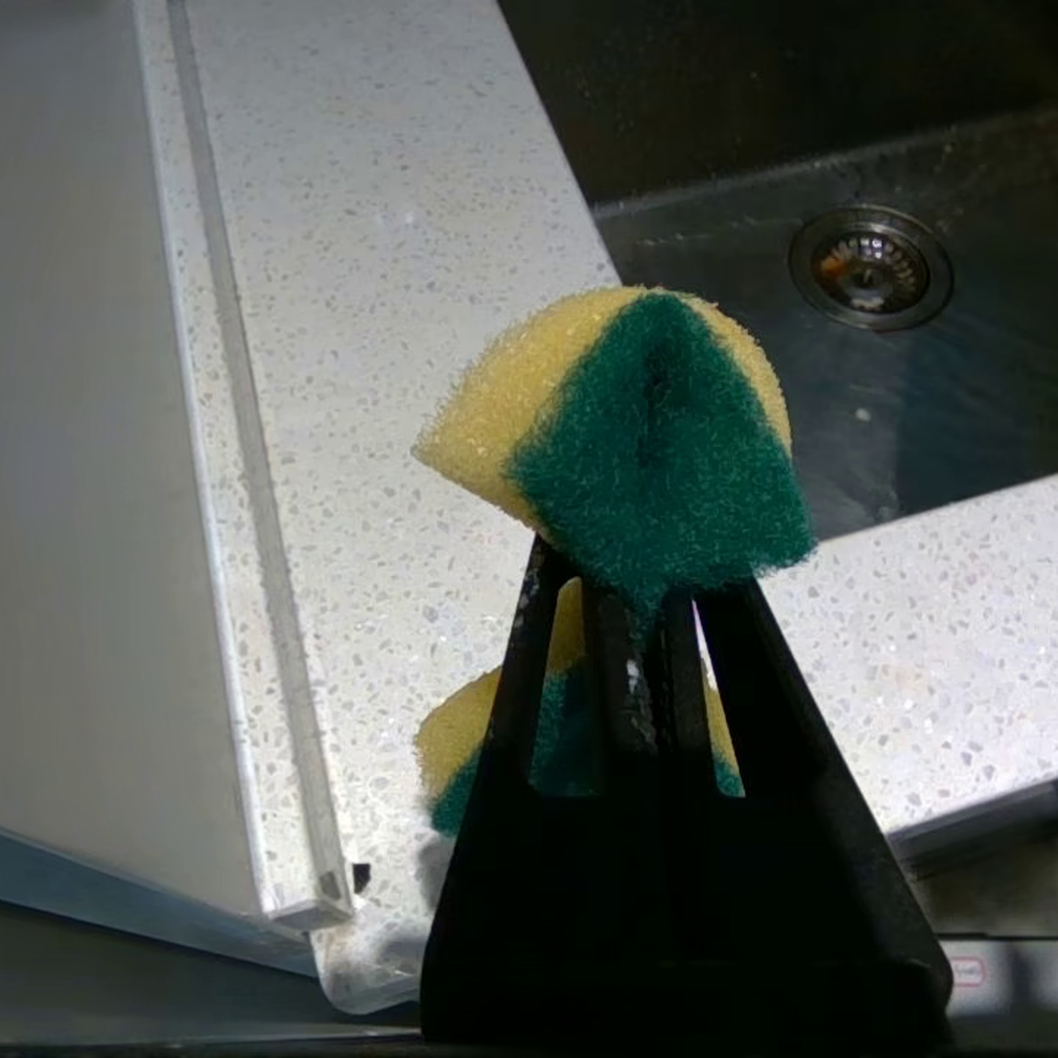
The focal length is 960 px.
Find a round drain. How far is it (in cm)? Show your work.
Position in the image: (872, 274)
Edges: (791, 268), (949, 268)
Span in the image = 949 - 791 = 158 px
Actual span: about 11.7 cm
Depth = focal length * actual span / span in the image = 960 * 11.7 / 158 = 71.1 cm
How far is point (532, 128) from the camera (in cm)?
45.6
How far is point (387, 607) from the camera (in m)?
0.328
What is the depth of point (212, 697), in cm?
29.4
